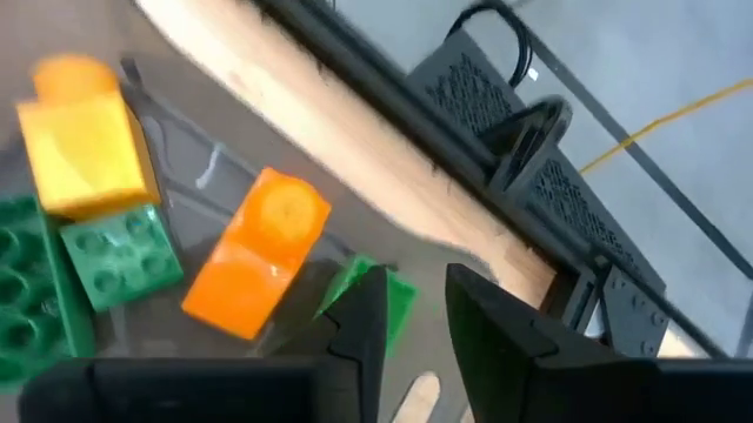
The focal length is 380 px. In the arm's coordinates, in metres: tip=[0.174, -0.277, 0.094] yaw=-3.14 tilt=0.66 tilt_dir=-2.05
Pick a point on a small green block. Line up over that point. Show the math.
Small green block: at (401, 291)
Going straight down, the gripper lands at: (337, 286)
Gap right in the image ≈ 0.018 m
Gap up in the image ≈ -0.003 m
Image right, in the arm's axes = (cos(yaw), sin(yaw)) = (cos(-3.14), sin(-3.14)) = (-1.000, -0.002)
Image up, in the arm's axes = (-sin(yaw), cos(yaw)) = (0.002, -1.000)
Move = gap right · image right + gap up · image up = 0.018 · (-1.000, -0.002) + (-0.003) · (0.002, -1.000) = (-0.018, 0.003) m
Goal = tip + move = (0.174, -0.277) + (-0.018, 0.003) = (0.156, -0.274) m
Length of the move = √((-0.018)² + 0.003²) = 0.018 m
Lined up already (within 0.02 m)? 0.018 < 0.02, so yes
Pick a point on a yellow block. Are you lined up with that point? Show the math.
Yellow block: at (87, 150)
Going straight down, the gripper lands at: (337, 286)
Gap right in the image ≈ -0.101 m
Gap up in the image ≈ 0.044 m
Image right, in the arm's axes = (cos(yaw), sin(yaw)) = (cos(-3.14), sin(-3.14)) = (-1.000, -0.002)
Image up, in the arm's axes = (-sin(yaw), cos(yaw)) = (0.002, -1.000)
Move = gap right · image right + gap up · image up = -0.101 · (-1.000, -0.002) + 0.044 · (0.002, -1.000) = (0.101, -0.044) m
Goal = tip + move = (0.174, -0.277) + (0.101, -0.044) = (0.275, -0.321) m
Length of the move = √(0.101² + (-0.044)²) = 0.110 m
Lined up (within 0.02 m)? 0.110 ≥ 0.02, so no
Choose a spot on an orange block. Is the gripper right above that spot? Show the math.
Orange block: at (275, 228)
Going straight down, the gripper lands at: (337, 286)
Gap right in the image ≈ -0.037 m
Gap up in the image ≈ 0.018 m
Image right, in the arm's axes = (cos(yaw), sin(yaw)) = (cos(-3.14), sin(-3.14)) = (-1.000, -0.002)
Image up, in the arm's axes = (-sin(yaw), cos(yaw)) = (0.002, -1.000)
Move = gap right · image right + gap up · image up = -0.037 · (-1.000, -0.002) + 0.018 · (0.002, -1.000) = (0.037, -0.018) m
Goal = tip + move = (0.174, -0.277) + (0.037, -0.018) = (0.211, -0.295) m
Length of the move = √(0.037² + (-0.018)²) = 0.041 m
Lined up (within 0.02 m)? 0.041 ≥ 0.02, so no
